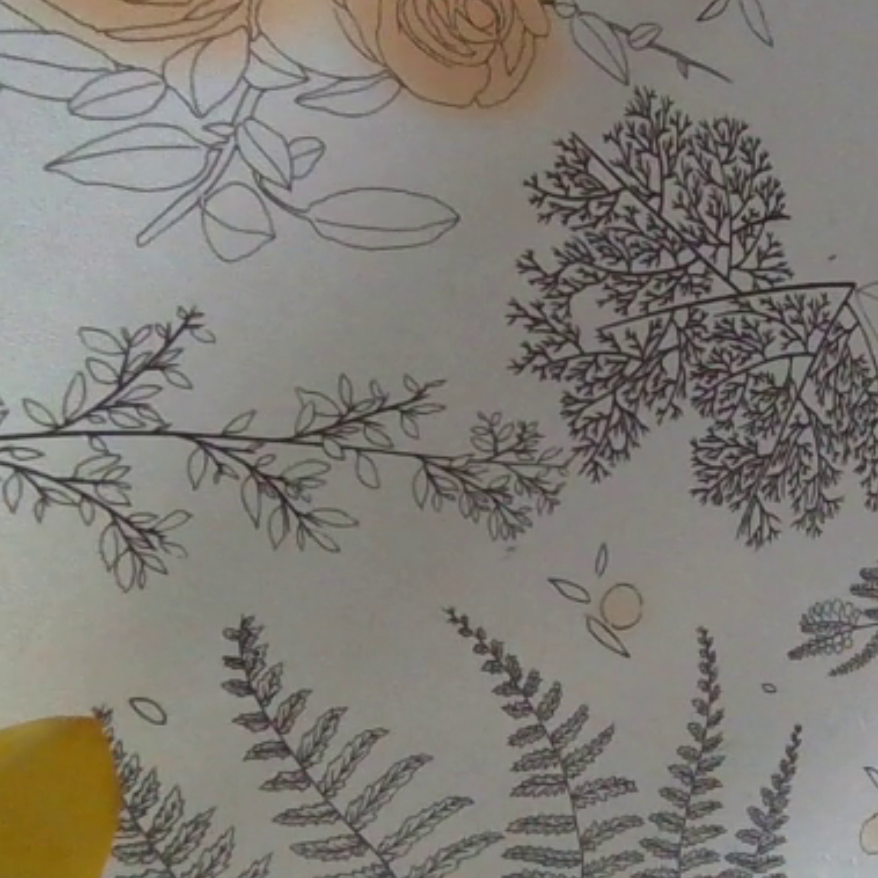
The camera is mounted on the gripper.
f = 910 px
**Within 4 cm, is the end effector aimed at the paper seen at (566, 362)? Return a boolean.**
True

**In the approach direction, what's the distance between the fingertips and the paper seen at (566, 362)?**
5.5 cm.

